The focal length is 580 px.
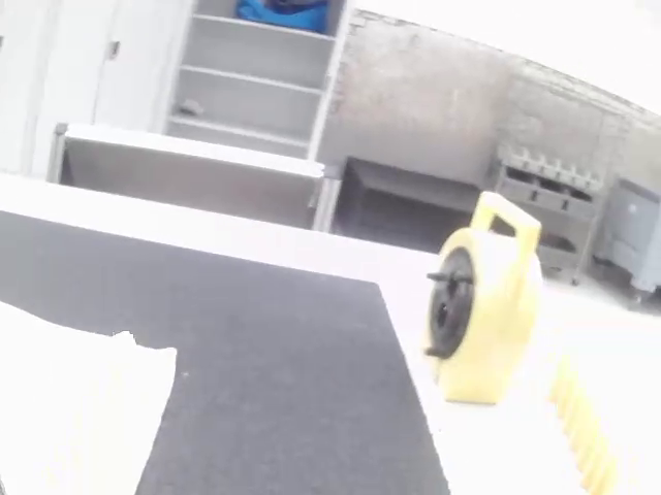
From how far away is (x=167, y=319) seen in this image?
0.646 m

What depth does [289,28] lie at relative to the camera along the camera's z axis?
3.431 metres

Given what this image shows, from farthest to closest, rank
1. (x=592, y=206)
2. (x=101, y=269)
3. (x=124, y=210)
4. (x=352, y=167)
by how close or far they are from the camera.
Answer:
(x=592, y=206) > (x=352, y=167) > (x=124, y=210) > (x=101, y=269)

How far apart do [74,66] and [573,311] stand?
346.8 centimetres

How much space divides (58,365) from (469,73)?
4052 millimetres

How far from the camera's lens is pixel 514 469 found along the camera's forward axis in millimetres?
526

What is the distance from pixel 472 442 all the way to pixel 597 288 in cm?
416.4

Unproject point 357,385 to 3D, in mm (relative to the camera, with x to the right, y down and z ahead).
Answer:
(22, 138, 609)

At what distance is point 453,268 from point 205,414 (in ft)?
1.168

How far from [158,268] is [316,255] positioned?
0.338 metres

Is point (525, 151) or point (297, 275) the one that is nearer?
point (297, 275)

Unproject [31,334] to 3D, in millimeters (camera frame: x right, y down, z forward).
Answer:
(-325, 81, 520)

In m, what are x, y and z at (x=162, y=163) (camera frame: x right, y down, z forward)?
(-0.461, -0.250, 1.430)

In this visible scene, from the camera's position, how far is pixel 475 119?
4149 millimetres

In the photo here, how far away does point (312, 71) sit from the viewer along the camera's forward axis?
3772 millimetres

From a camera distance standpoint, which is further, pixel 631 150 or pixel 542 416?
pixel 631 150

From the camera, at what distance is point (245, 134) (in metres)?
3.725

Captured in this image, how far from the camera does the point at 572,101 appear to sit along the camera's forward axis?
4033 millimetres

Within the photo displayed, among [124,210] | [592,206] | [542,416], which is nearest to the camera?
[542,416]

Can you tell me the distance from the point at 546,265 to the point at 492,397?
12.649ft

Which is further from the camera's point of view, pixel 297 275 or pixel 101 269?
pixel 297 275

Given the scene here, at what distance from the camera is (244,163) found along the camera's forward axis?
145.6 cm

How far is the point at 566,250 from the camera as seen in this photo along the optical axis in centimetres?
420.1
